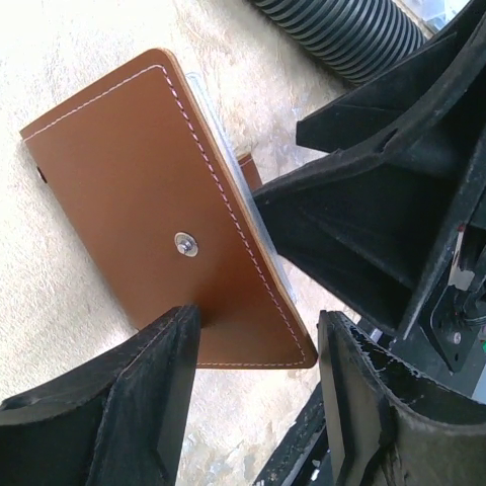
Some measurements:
A ruler laid along the brown leather card holder seen at column 144, row 186 would read about 103 millimetres.
